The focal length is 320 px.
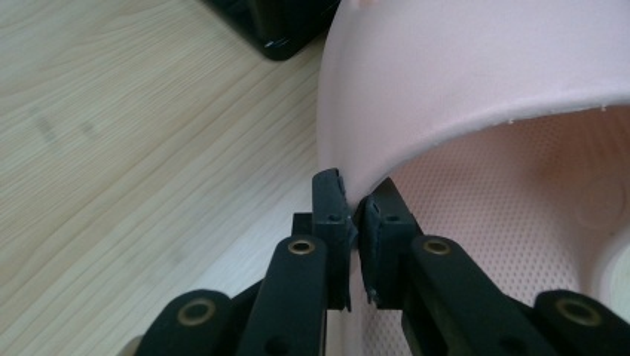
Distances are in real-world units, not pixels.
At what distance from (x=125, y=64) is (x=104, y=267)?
0.129 metres

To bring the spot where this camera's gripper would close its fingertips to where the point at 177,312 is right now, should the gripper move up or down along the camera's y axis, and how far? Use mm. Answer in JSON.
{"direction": "down", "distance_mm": 17}

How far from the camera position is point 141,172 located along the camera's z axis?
18.3 centimetres

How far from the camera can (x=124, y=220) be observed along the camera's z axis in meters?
0.175

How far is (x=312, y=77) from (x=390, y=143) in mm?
128

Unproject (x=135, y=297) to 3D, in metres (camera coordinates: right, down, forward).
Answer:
(-0.090, 0.060, 0.161)

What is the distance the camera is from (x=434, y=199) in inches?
6.64

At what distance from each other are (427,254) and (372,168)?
0.028 m

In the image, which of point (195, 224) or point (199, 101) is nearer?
point (195, 224)

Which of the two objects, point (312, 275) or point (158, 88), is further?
point (158, 88)

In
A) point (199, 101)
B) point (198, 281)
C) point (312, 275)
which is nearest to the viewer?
point (312, 275)

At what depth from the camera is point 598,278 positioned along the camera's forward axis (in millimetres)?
135

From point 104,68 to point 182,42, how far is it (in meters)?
0.053

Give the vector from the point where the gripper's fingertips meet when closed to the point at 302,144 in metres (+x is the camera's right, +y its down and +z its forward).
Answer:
(-0.017, -0.027, 0.070)

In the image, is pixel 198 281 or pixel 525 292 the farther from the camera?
pixel 198 281

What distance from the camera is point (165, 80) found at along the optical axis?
0.666ft

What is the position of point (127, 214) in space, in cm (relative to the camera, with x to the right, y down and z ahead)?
(-10.3, 2.0, 17.6)

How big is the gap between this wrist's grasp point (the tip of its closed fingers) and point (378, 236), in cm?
3.7

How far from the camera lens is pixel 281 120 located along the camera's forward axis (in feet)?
0.620

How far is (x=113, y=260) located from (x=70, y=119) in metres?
0.096

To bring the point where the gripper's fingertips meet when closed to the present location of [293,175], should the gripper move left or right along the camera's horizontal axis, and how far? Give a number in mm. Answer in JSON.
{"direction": "left", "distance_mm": 22}

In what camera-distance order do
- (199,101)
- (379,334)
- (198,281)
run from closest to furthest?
(379,334), (198,281), (199,101)

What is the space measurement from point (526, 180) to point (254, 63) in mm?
170

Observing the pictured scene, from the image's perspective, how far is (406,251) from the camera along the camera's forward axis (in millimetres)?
78

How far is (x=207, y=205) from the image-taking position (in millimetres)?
175

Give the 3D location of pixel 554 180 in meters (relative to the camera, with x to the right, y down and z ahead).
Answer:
(0.122, 0.001, 0.162)

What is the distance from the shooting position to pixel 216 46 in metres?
0.210
